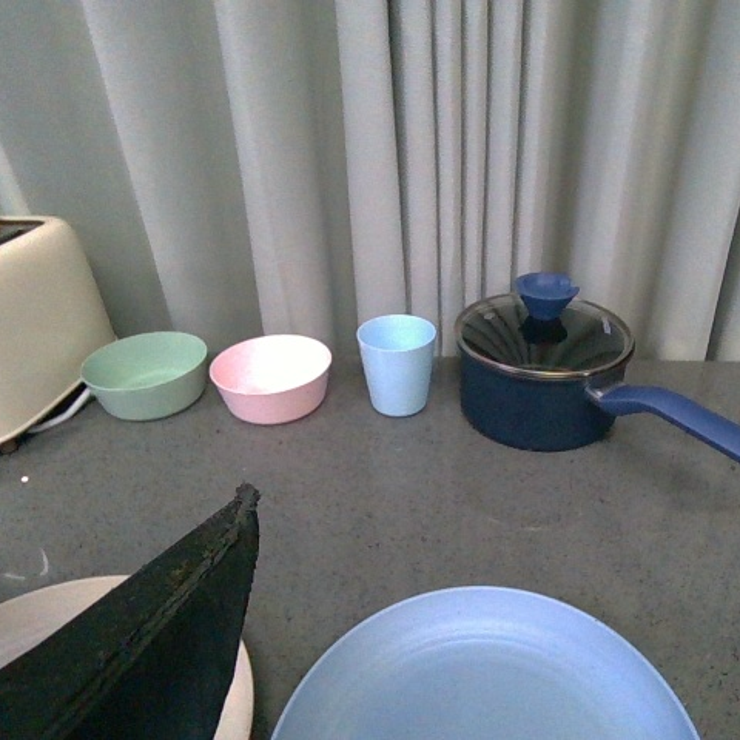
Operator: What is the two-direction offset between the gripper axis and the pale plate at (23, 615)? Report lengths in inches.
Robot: Left: 11.0 in, then down: 9.8 in
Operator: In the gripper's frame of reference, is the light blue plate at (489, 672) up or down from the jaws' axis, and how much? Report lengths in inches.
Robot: Down: 10.5 in
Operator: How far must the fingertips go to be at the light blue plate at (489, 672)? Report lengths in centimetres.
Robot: 30.9 cm
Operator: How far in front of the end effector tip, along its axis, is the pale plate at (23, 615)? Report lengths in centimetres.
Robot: 17.7 cm
